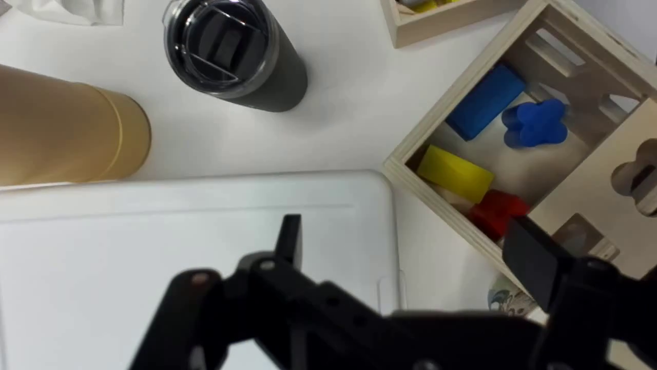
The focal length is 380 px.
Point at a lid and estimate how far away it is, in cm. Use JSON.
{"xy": [219, 31], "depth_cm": 24.3}
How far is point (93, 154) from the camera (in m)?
0.325
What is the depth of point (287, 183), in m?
0.251
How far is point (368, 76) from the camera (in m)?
0.362
